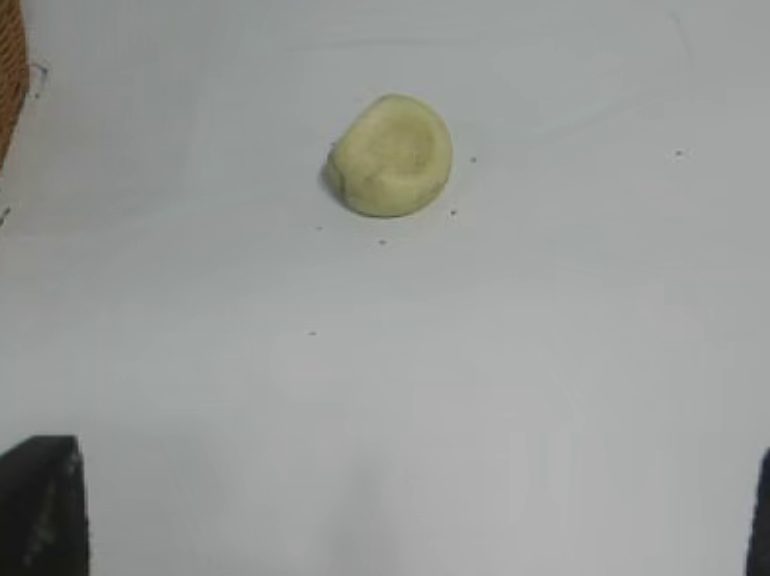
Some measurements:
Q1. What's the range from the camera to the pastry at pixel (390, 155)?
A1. 47.4 cm.

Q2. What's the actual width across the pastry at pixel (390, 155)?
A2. 6.3 cm.

